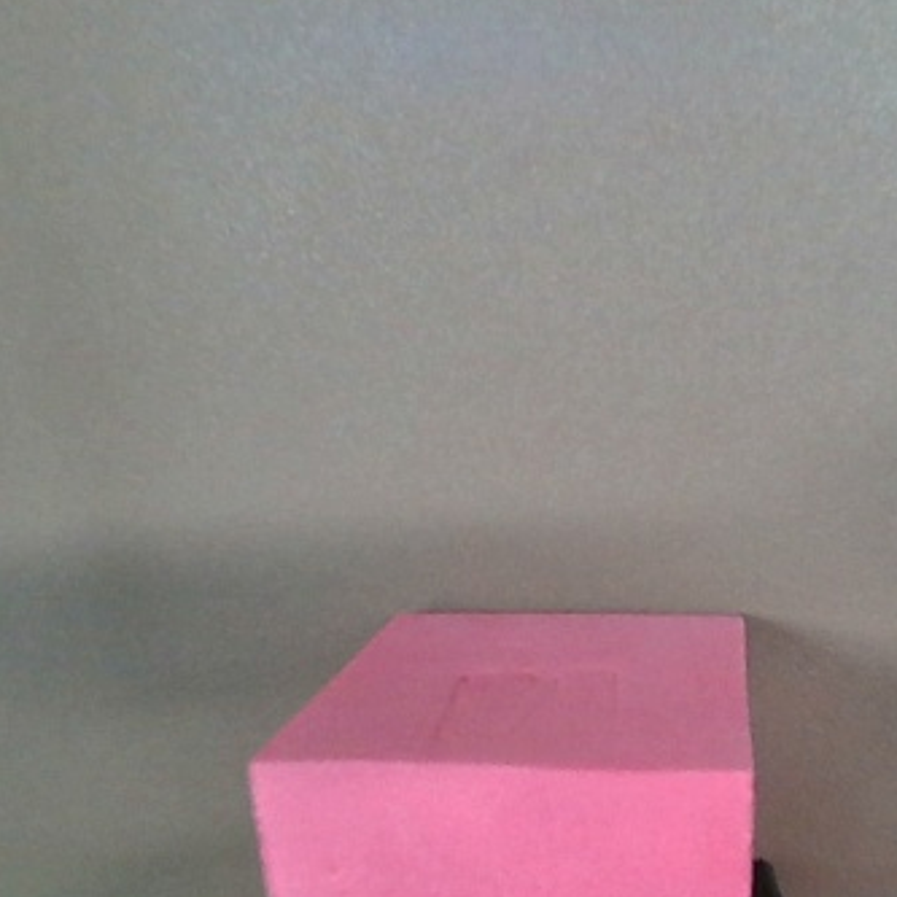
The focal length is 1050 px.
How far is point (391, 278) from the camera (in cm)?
17.2
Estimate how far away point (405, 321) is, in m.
0.173
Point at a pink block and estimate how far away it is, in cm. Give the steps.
Location: (502, 817)
Endpoints: (268, 891), (747, 891)
Span in the image = 747 - 268 = 479 px
True span ≈ 5.6 cm
Distance from the camera = focal length × true span / span in the image = 1050 × 5.6 / 479 = 12.3 cm
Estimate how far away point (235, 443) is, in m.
0.182
